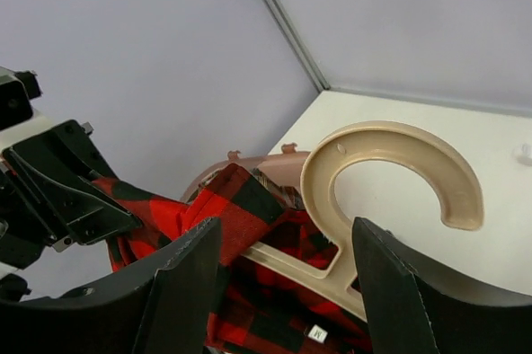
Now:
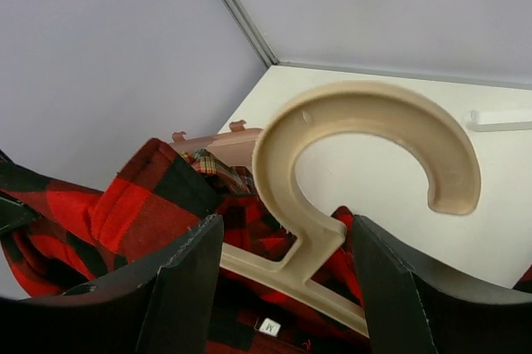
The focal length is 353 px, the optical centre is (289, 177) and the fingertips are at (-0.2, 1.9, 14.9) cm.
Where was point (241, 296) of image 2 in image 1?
[295, 304]
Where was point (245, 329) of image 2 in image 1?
[296, 333]
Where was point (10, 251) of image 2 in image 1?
[113, 252]
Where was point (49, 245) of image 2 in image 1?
[143, 250]
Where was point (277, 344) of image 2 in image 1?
[323, 350]
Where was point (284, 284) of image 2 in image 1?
[329, 291]
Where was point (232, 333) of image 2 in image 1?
[284, 336]
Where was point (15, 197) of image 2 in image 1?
[126, 207]
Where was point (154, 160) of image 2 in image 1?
[232, 178]
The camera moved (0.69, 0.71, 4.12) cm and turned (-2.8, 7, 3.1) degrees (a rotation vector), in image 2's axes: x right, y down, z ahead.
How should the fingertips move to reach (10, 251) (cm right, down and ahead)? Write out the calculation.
Same point in image 1: (113, 252)
Lens distortion: small
Corrected for the turn = (113, 252) rotated by (2.8, -7, -3.1) degrees = (62, 250)
Disparity in x = 62 - 10 = 52 px
Pixels from centre = 62 - 289 = -227 px
Depth = (focal length * move right - pixels from centre * move ahead) / disparity = (353 * 0.69 - (-227) * 4.12) / 52 = (243.57 - (-935.24)) / 52 = 1178.81 / 52 = 22.7 cm
Right of the camera ≈ -18.2 cm
Down from the camera ≈ 4.8 cm
Offset = (right, down, depth) - fingertips = (-18.2, 4.8, 22.7) - (-0.2, 1.9, 14.9) = (-18.0, 2.9, 7.8) cm
Between the fingers? no
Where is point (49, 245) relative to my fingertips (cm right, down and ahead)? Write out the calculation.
Same point in image 1: (143, 250)
Lens distortion: small
Corrected for the turn = (143, 250) rotated by (2.8, -7, -3.1) degrees = (95, 245)
Disparity in x = 95 - 49 = 46 px
Pixels from centre = 95 - 289 = -194 px
Depth = (focal length * move right - pixels from centre * move ahead) / disparity = (353 * 0.69 - (-194) * 4.12) / 46 = (243.57 - (-799.28)) / 46 = 1042.85 / 46 = 22.7 cm
Right of the camera ≈ -15.7 cm
Down from the camera ≈ 4.4 cm
Offset = (right, down, depth) - fingertips = (-15.7, 4.4, 22.7) - (-0.2, 1.9, 14.9) = (-15.5, 2.5, 7.8) cm
Between the fingers? no
